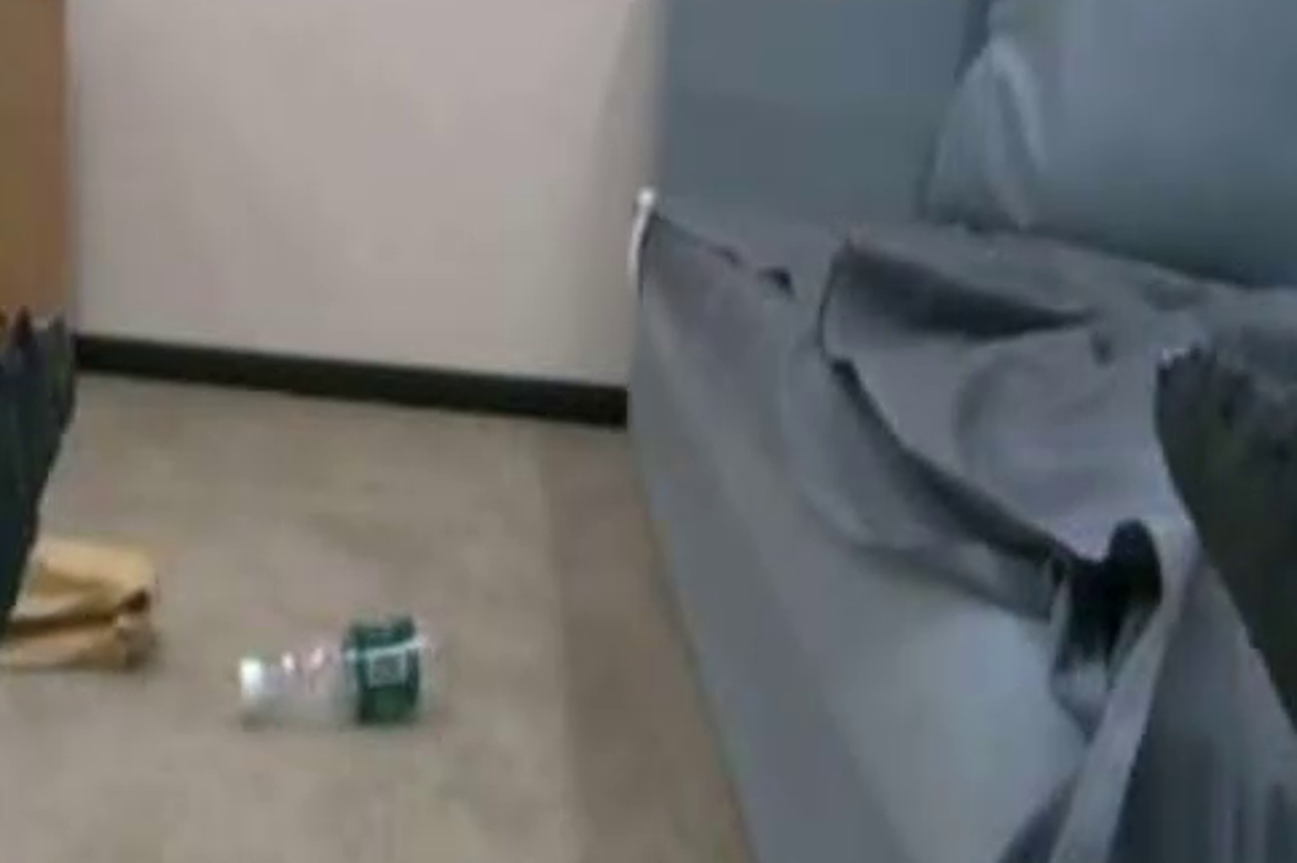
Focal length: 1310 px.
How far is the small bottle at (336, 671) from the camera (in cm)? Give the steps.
Physical size ~ 15.4 cm
Opposite edges: (239, 671), (424, 671)
Size in pixels = 424 - 239 = 185 px
Depth = focal length * physical size / size in pixels = 1310 * 15.4 / 185 = 109.0 cm
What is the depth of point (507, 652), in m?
1.26
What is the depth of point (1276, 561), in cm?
10.7
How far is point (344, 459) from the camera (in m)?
1.69
